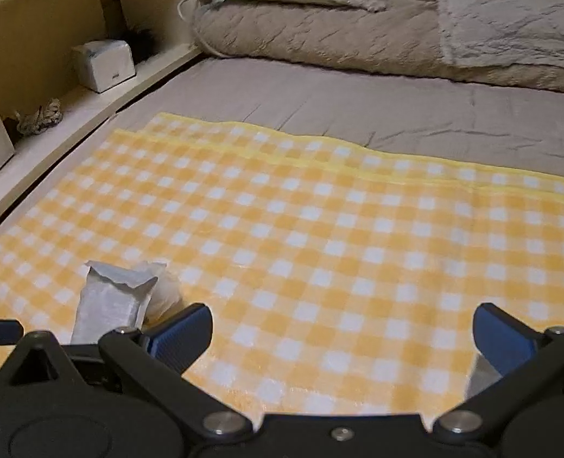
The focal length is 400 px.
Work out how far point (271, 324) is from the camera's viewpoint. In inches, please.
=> I'd estimate 13.1 inches.
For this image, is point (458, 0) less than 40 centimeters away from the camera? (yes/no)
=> No
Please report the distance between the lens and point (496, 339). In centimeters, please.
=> About 10.2 centimeters.
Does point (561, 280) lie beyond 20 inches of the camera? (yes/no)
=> No
